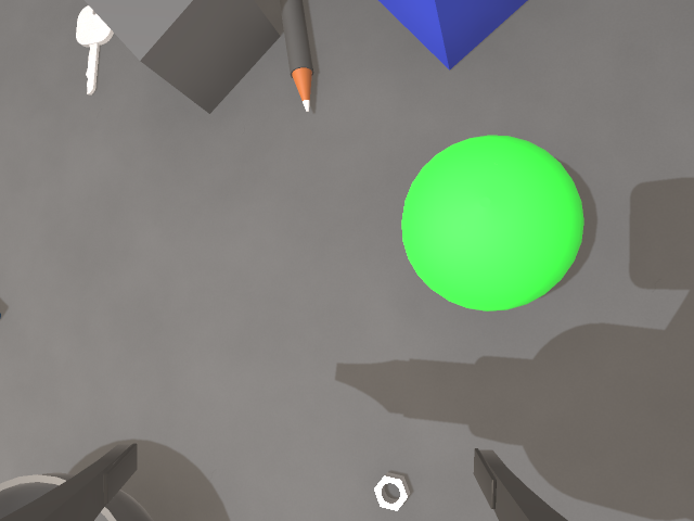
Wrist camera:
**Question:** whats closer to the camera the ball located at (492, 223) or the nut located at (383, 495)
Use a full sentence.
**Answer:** Checking the ball located at (492, 223) against the nut located at (383, 495), the one with less depth is the ball.

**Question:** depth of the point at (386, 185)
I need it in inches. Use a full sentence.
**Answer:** The distance from the camera to the point at (386, 185) is 9.7 in.

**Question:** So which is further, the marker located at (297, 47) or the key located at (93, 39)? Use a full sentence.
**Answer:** In terms of distance to the camera, between the marker located at (297, 47) and the key located at (93, 39) the larger belongs to the key.

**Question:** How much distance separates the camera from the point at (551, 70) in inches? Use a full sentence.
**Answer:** The camera is separated from the point at (551, 70) by 9.1 in.

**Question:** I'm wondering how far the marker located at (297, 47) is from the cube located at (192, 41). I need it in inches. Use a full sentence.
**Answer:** Measured in 3D, the distance from the cube located at (192, 41) to the marker located at (297, 47) is 2.0 in.

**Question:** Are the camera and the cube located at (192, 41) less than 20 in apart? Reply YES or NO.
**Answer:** YES.

